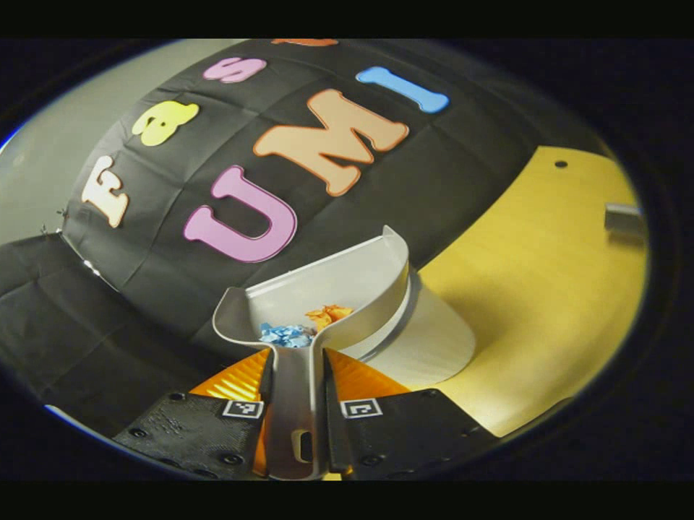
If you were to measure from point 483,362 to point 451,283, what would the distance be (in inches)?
10.46

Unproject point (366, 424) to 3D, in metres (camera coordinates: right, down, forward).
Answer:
(0.010, 0.061, 0.058)

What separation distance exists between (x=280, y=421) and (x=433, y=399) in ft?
0.21

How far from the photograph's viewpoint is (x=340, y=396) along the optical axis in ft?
0.27

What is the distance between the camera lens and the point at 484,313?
1.375 feet

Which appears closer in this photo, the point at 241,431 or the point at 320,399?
the point at 241,431

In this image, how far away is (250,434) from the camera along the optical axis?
0.155 ft

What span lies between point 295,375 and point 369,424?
0.197ft

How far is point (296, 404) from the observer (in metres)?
0.09

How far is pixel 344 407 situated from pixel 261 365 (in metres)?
0.06

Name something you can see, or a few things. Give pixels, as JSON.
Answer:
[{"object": "orange paper scrap", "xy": [330, 315]}, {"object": "white cup-shaped garbage bin", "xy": [432, 339]}, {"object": "grey dustpan", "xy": [339, 285]}, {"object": "blue paper scrap", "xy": [284, 335]}]

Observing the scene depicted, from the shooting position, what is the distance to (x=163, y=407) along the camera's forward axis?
0.04 meters

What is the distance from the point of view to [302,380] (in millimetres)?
104

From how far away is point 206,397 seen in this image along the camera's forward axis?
61 millimetres

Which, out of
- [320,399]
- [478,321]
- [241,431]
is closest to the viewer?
[241,431]

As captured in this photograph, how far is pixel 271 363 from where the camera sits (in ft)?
0.35

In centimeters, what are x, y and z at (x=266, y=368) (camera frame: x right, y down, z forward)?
(-3.8, 6.3, 9.9)

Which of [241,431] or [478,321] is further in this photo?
[478,321]
